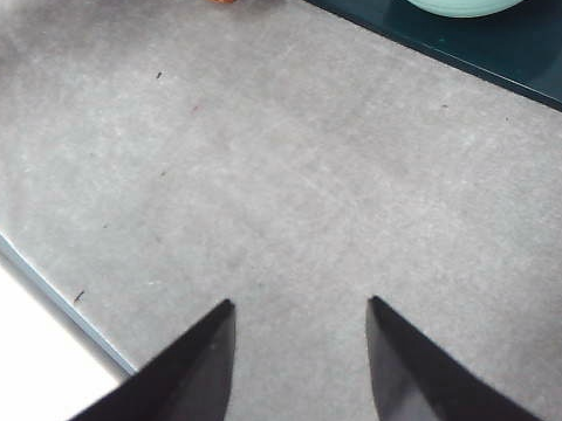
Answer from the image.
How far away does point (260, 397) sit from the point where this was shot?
11.1 inches.
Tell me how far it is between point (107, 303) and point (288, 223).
4.8 inches.
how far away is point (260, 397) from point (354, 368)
2.0 inches.
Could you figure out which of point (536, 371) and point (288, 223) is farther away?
Point (288, 223).
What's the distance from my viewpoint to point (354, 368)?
10.7 inches.
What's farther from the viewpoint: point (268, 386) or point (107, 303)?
Point (107, 303).
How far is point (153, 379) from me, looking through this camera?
3.4 inches.
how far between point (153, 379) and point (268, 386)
8.1 inches.
